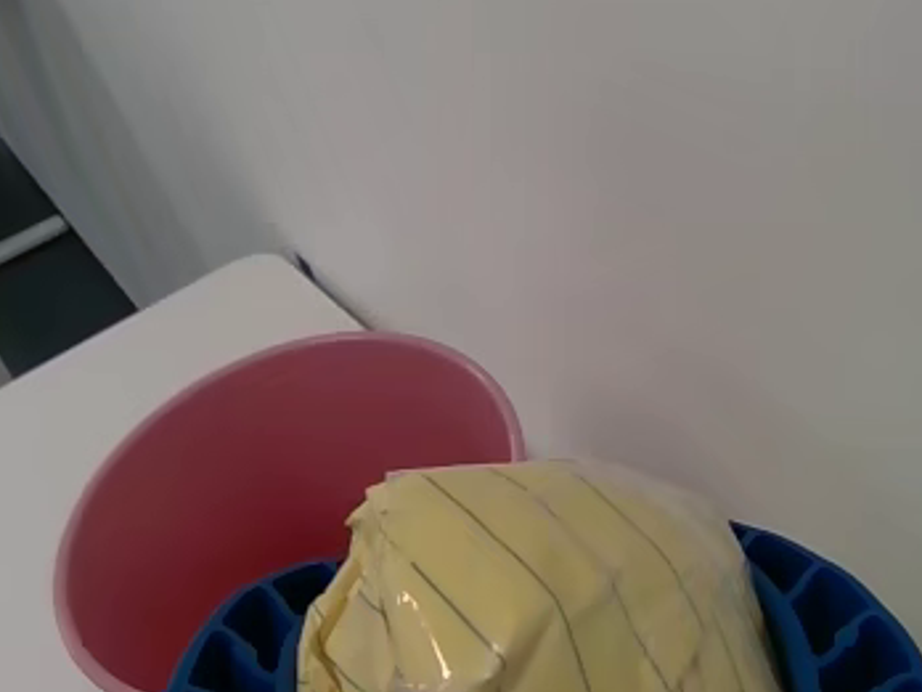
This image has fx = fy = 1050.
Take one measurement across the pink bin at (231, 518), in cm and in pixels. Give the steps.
Physical size ~ 16.7 cm
Opposite edges: (59, 624), (456, 354)
Size in pixels = sqrt((456 - 59)**2 + (624 - 354)**2) = 480 px
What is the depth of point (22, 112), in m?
2.035
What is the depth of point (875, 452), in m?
0.383
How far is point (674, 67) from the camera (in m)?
0.371
